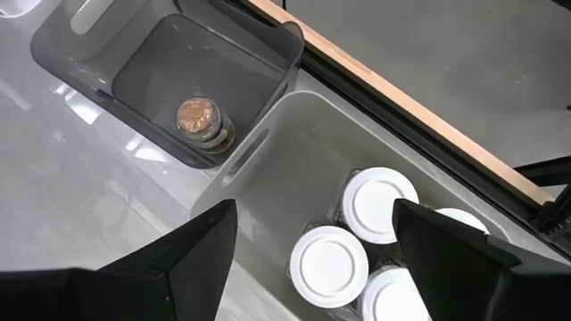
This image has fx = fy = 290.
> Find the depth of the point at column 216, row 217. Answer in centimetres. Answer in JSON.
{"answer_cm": 8.8}
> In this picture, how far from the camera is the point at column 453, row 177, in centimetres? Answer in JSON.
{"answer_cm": 27.8}
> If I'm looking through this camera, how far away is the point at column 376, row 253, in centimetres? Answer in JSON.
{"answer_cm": 18.1}
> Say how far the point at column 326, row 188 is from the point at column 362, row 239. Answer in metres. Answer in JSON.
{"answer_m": 0.114}
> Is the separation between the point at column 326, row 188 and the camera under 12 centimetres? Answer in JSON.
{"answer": false}
